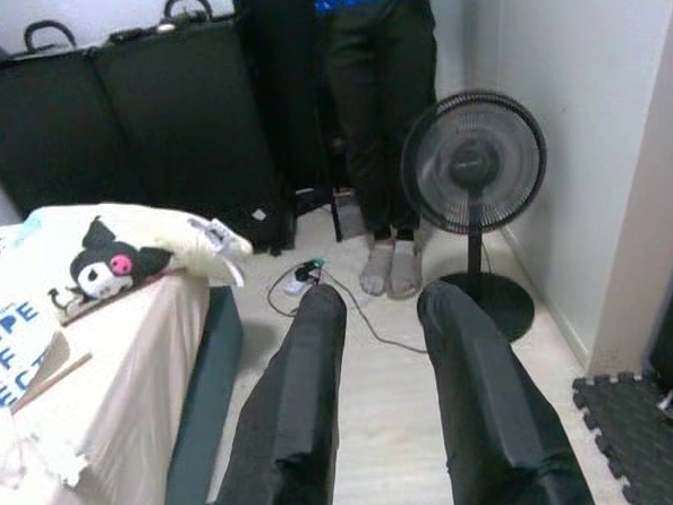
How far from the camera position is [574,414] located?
1015 millimetres

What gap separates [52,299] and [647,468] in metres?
1.171

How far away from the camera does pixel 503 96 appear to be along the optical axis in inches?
42.66

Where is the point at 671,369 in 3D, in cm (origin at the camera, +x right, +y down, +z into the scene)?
(69.1, 24.2, 95.1)

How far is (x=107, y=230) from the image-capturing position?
3.047ft

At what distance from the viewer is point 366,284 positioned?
1534 millimetres

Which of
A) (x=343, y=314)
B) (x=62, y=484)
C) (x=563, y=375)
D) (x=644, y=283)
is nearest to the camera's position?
(x=343, y=314)

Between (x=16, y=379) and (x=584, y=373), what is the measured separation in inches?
45.54

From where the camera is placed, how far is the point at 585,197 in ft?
3.243

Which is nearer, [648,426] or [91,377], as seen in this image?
[91,377]

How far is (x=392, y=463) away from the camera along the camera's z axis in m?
1.013

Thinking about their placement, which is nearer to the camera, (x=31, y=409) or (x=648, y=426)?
(x=31, y=409)

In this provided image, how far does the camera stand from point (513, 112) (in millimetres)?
1078

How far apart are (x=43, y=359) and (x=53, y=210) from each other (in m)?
0.404

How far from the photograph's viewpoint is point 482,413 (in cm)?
6.9

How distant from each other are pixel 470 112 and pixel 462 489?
3.736 ft

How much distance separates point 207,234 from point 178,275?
0.357 feet

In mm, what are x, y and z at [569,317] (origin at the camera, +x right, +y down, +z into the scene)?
(577, 162, 1147)

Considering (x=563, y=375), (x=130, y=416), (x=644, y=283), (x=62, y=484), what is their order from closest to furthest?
1. (x=62, y=484)
2. (x=130, y=416)
3. (x=644, y=283)
4. (x=563, y=375)

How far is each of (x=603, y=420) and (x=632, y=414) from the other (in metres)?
0.061

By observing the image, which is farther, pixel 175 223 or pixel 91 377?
pixel 175 223

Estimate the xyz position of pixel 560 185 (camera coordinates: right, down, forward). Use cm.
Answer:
(53.2, -16.1, 110.3)

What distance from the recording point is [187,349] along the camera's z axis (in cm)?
97.2
